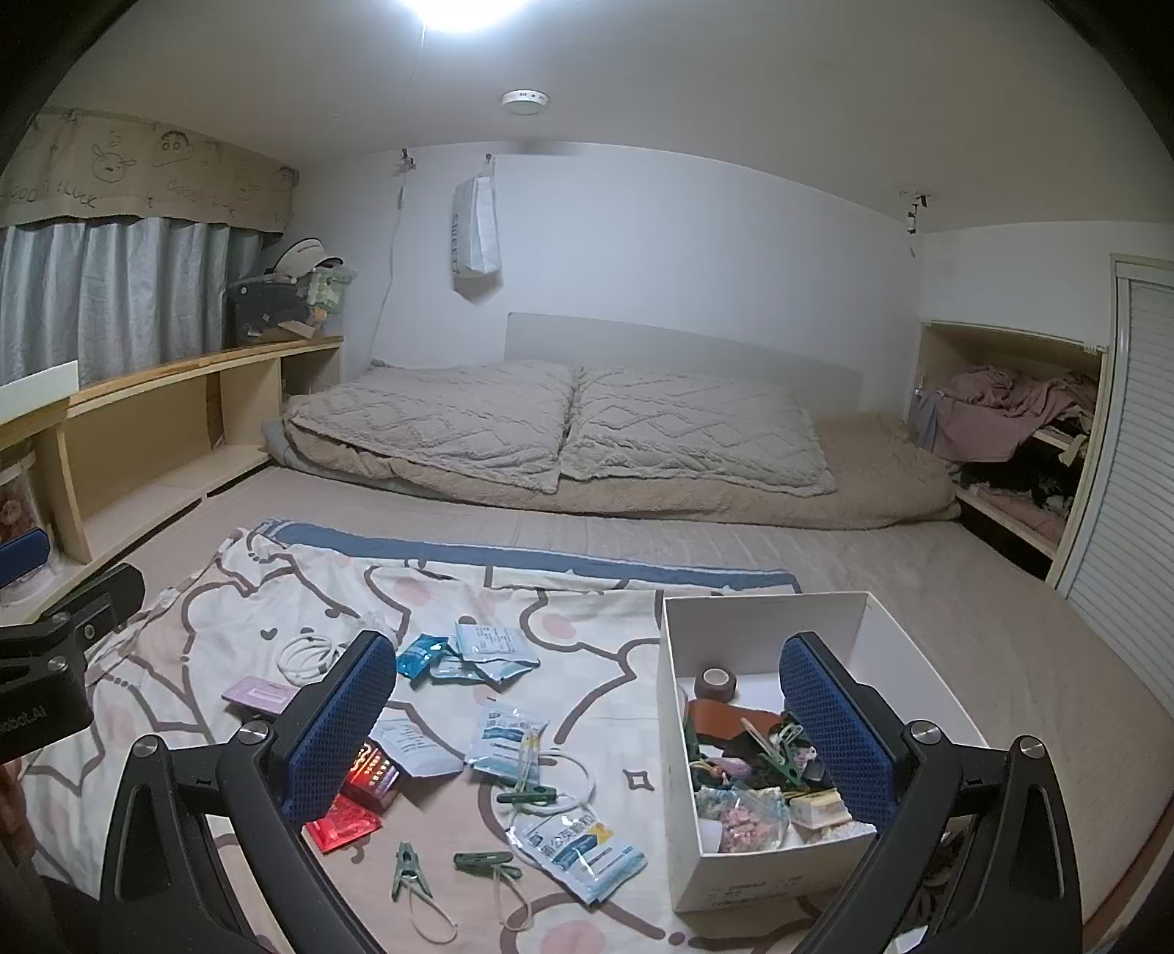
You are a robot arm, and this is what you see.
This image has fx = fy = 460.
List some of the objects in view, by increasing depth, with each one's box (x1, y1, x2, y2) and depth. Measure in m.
- green clothespin: [392, 842, 434, 900]; 0.243 m
- green clothespin: [453, 851, 522, 881]; 0.255 m
- red packet: [306, 795, 382, 854]; 0.268 m
- blue white packet: [506, 806, 646, 905]; 0.284 m
- green clothespin: [495, 785, 558, 805]; 0.325 m
- green clothespin: [741, 718, 802, 787]; 0.347 m
- pink packet: [222, 677, 298, 716]; 0.355 m
- blue white packet: [465, 701, 547, 786]; 0.383 m
- blue white packet: [396, 634, 448, 680]; 0.466 m
- brown tape roll: [694, 667, 737, 703]; 0.469 m
- blue white packet: [429, 648, 486, 684]; 0.471 m
- white cardboard box: [657, 593, 986, 912]; 0.491 m
- blue white packet: [454, 623, 540, 668]; 0.498 m
- beige quilted pillow: [289, 361, 575, 494]; 1.024 m
- beige quilted pillow: [560, 368, 835, 496]; 1.039 m
- white paper bag: [452, 163, 502, 278]; 1.066 m

